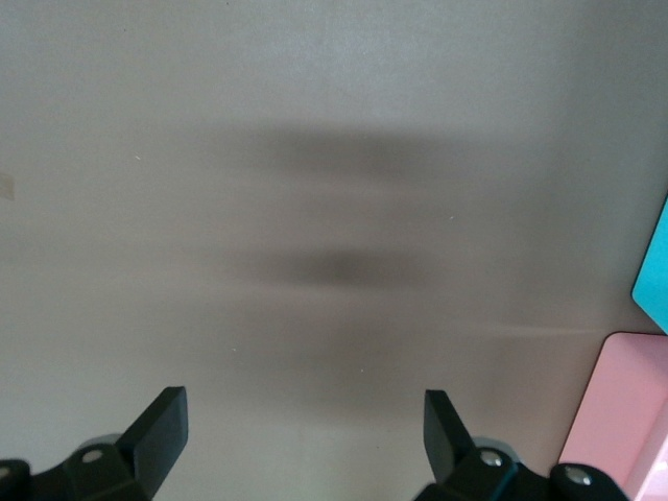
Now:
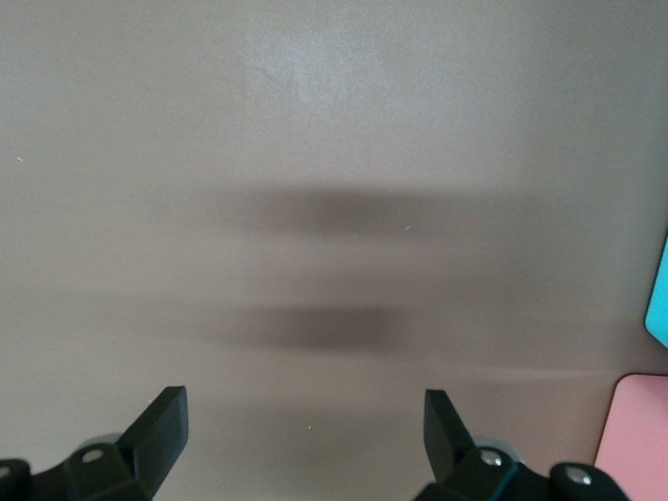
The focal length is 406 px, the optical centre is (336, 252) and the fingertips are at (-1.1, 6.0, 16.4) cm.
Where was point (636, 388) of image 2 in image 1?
[621, 346]
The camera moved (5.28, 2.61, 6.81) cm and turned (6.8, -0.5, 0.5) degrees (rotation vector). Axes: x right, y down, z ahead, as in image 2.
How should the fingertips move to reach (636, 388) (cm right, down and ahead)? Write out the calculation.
Match in image 1: (621, 346)
Lens distortion: small
With the camera's turn undone = (621, 346) rotated by (-6.8, 0.5, -0.5) degrees = (638, 397)
Parallax in y = 397 - 388 = 9 px, too small to triangulate
Estimated depth ~ 27.4 cm
Right of the camera ~ 20.5 cm
Down from the camera ~ 9.4 cm
Offset = (right, down, depth) - fingertips = (20.5, 9.4, 27.4) - (-1.1, 6.0, 16.4) = (21.6, 3.4, 11.0) cm
If I closed now, would that point be between the fingertips? no
